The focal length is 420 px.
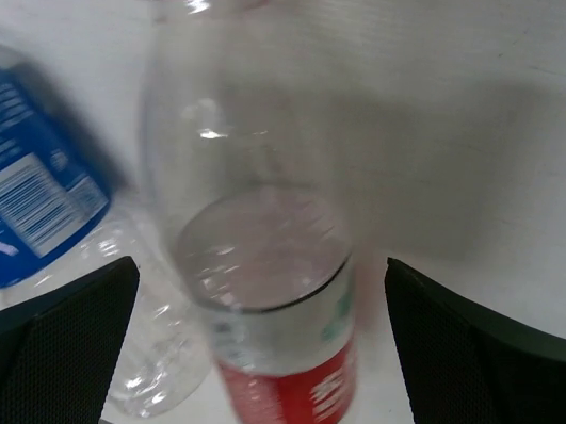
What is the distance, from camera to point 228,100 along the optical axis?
0.15 meters

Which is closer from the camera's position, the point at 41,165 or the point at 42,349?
the point at 42,349

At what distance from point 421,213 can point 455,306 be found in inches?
2.62

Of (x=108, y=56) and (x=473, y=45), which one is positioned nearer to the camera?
(x=473, y=45)

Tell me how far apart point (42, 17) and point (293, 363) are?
154 millimetres

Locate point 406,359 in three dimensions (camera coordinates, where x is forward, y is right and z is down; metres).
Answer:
(0.123, 0.037, 0.044)

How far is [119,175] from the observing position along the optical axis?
193 mm

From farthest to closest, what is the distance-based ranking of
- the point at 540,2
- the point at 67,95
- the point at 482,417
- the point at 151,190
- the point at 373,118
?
the point at 151,190
the point at 67,95
the point at 373,118
the point at 540,2
the point at 482,417

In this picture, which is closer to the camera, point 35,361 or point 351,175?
point 35,361

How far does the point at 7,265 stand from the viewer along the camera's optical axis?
156 millimetres

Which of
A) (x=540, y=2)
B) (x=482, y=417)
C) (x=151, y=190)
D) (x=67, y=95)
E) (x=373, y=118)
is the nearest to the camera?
(x=482, y=417)

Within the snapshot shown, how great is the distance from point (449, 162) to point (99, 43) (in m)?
0.13

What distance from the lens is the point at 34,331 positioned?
3.43 inches

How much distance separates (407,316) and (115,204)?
15.1 cm

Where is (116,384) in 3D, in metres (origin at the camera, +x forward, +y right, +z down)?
(0.360, -0.146, 0.151)

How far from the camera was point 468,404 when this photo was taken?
0.08 metres

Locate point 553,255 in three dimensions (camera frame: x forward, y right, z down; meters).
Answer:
(0.156, 0.101, 0.016)

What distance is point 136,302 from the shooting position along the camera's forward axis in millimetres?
262

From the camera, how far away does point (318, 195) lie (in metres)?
0.17

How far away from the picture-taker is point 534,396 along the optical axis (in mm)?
62

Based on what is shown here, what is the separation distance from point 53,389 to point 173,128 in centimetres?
10.5

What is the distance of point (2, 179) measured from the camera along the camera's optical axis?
0.15 m

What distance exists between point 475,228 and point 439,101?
54mm
